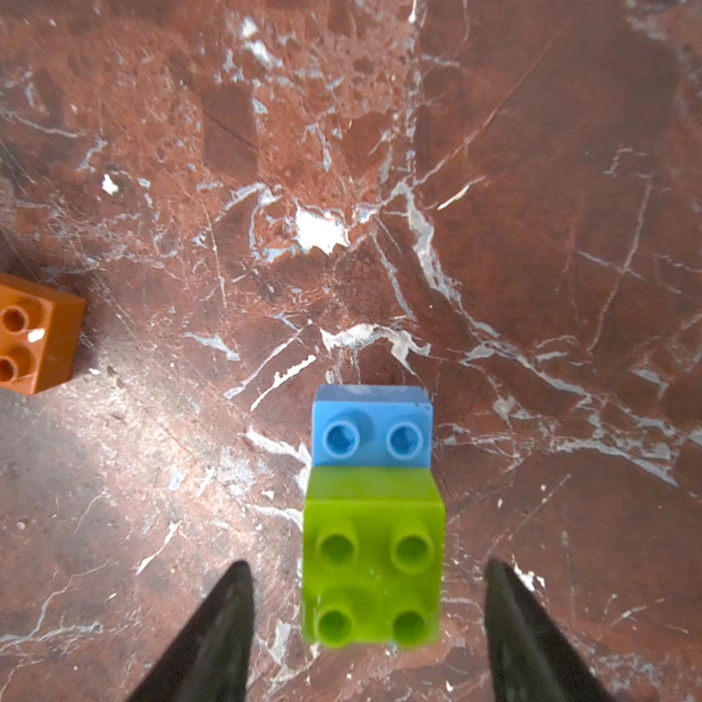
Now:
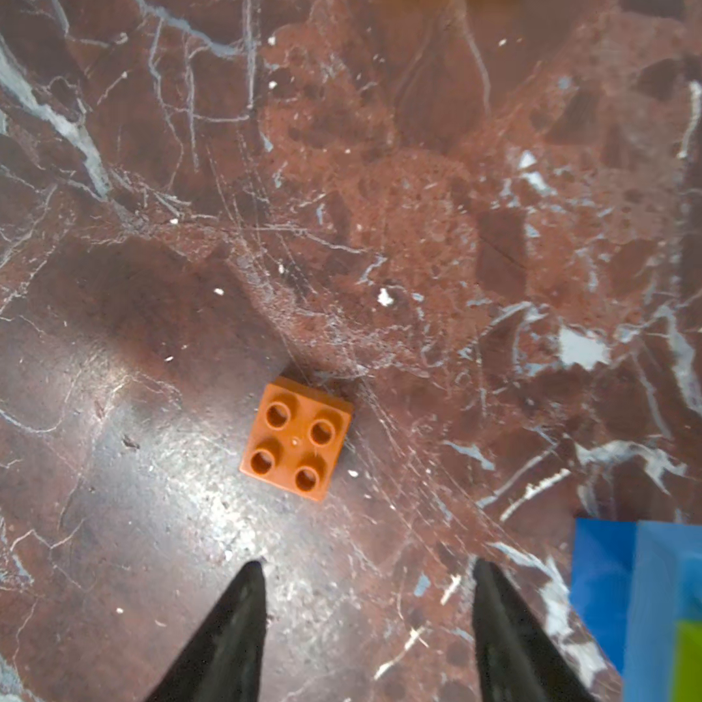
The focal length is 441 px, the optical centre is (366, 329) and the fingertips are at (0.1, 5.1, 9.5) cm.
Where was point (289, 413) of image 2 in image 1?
out of view
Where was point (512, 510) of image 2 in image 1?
[261, 399]
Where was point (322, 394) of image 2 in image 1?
[47, 289]
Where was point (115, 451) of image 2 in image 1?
out of view
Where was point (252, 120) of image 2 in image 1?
out of view
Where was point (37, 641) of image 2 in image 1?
out of view
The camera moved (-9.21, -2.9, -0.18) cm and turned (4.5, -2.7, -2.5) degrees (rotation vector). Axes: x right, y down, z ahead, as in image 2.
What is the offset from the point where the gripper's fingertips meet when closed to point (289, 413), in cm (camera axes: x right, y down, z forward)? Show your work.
In image 1: out of view, so can't triangulate
Depth by eye ≈ 15.0 cm
Right of the camera ≈ -2.6 cm
Down from the camera ≈ 2.7 cm
From the fingertips = (right, down, depth) - fingertips = (-2.6, 2.7, 15.0) - (0.1, 5.1, 9.5) = (-2.7, -2.4, 5.5) cm
Between the fingers? no
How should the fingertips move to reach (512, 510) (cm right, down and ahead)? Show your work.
In image 1: (261, 399)
Lens distortion: small
With the camera's turn undone = (261, 399) rotated by (-4.5, 2.7, 2.5) degrees = (278, 430)
Shift in x = 278 - 512 = -234 px
Pixels from centre = 278 - 366 = -88 px
Depth = (focal length × move right - pixels from centre × move ahead) / shift = (441 × (-9.21) - (-88) × (-0.18)) / (-234) = (-4061.61 - 15.84) / (-234) = -4077.45 / (-234) = 17.4 cm
Right of the camera ≈ 5.8 cm
Down from the camera ≈ 6.7 cm
From the fingertips = (right, down, depth) - fingertips = (5.8, 6.7, 17.4) - (0.1, 5.1, 9.5) = (5.7, 1.6, 7.9) cm
Between the fingers? no
